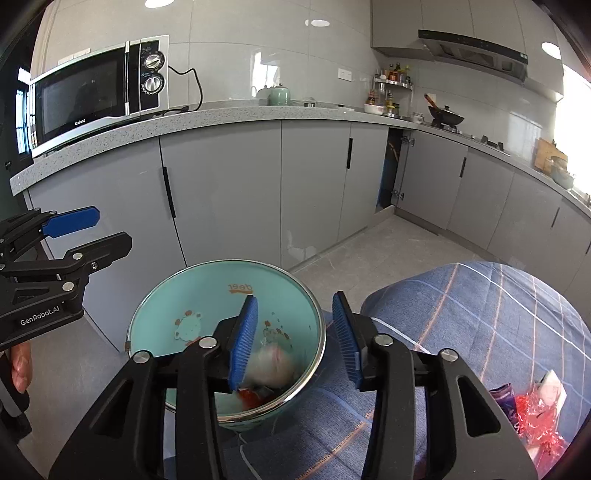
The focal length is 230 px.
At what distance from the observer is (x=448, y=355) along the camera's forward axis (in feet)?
0.201

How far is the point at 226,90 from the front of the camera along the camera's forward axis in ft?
3.259

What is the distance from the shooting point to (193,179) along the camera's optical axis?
575 millimetres

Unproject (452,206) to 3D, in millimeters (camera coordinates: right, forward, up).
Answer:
(1173, 1355, 263)

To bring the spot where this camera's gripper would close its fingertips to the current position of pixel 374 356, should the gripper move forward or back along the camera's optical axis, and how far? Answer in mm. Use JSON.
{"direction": "back", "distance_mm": 58}

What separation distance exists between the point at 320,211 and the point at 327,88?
106.3cm

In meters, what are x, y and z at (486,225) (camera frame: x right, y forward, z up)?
(1.378, 1.181, 0.116)

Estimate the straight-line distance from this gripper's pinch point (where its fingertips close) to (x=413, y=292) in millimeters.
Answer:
184

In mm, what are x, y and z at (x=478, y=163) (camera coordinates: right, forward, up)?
(1252, 1086, 530)

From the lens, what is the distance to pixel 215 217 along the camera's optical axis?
0.683 meters

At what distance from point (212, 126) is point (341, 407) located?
2.109 ft

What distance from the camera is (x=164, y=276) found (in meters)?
0.644

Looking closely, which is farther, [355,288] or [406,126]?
[406,126]

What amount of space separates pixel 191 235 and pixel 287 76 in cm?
117.7

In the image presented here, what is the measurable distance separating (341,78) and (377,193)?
3.252 ft

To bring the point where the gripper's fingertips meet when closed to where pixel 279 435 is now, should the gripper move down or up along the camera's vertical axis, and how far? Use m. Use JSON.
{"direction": "down", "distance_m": 0.106}

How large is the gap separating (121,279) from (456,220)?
193.4 cm

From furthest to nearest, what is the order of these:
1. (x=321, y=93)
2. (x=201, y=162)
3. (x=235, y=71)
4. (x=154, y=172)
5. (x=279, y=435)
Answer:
(x=321, y=93) > (x=235, y=71) > (x=201, y=162) > (x=154, y=172) > (x=279, y=435)

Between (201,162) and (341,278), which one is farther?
(341,278)

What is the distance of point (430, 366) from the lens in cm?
6.3

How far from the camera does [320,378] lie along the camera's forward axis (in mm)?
172

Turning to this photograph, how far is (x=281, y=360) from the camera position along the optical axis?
12.12 inches

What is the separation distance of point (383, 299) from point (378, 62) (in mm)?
2333

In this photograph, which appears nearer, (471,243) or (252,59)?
(252,59)

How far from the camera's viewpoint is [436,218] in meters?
1.496

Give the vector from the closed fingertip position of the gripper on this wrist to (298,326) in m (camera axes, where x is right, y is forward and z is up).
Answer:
(0.008, 0.164, -0.076)

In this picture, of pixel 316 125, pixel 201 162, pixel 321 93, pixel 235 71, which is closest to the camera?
pixel 201 162
